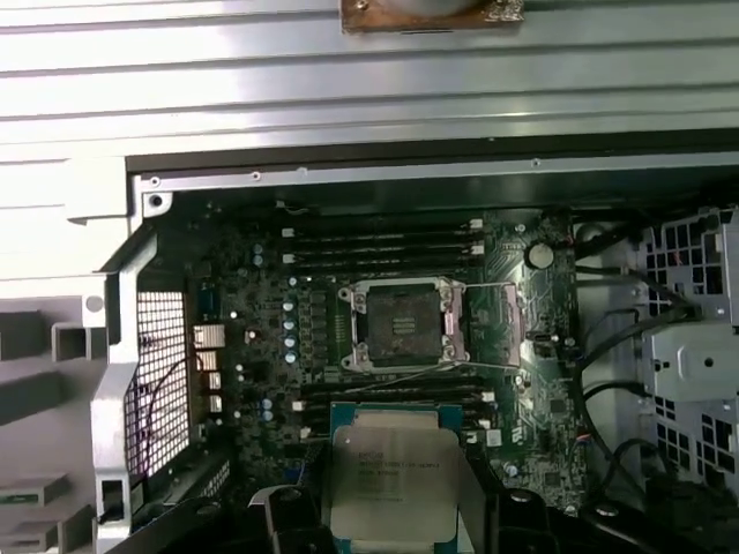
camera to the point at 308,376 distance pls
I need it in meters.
Approx. 0.371 m
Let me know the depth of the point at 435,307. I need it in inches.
Approx. 14.5 in
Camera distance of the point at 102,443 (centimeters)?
Approx. 22.0 cm
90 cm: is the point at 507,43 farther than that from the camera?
No
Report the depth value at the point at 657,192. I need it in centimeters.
Approx. 33.0 cm
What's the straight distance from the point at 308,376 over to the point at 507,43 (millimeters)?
Approx. 336 mm
